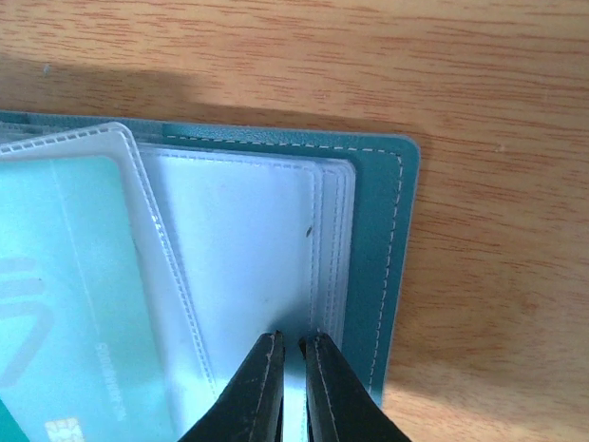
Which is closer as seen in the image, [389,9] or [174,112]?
[389,9]

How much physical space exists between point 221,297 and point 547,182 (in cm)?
7.6

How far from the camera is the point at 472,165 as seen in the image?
7.8 centimetres

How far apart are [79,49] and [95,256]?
54mm

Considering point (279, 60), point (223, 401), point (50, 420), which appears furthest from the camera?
point (50, 420)

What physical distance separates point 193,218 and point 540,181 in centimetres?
7.4

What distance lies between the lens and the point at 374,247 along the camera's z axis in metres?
0.084

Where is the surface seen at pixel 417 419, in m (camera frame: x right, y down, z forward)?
(0.033, 0.054, 0.101)

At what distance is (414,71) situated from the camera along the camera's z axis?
75 mm

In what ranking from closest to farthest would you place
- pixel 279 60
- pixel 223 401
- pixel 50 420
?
pixel 223 401 → pixel 279 60 → pixel 50 420

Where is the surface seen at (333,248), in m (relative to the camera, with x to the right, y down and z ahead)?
(0.009, 0.006, 0.084)

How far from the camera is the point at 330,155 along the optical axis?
82 millimetres

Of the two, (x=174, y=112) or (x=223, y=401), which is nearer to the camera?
(x=223, y=401)

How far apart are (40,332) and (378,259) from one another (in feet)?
0.304

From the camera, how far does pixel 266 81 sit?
8.5 cm

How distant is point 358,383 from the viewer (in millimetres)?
67

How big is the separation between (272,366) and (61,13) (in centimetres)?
10.1

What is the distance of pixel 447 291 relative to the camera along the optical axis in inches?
3.44

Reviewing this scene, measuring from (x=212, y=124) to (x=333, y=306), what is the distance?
5.3cm

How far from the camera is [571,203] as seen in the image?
0.075 meters

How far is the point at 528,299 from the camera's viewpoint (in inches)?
3.25

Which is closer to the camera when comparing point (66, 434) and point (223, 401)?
point (223, 401)

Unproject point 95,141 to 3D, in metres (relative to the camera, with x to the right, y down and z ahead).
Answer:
(-0.044, -0.018, 0.083)
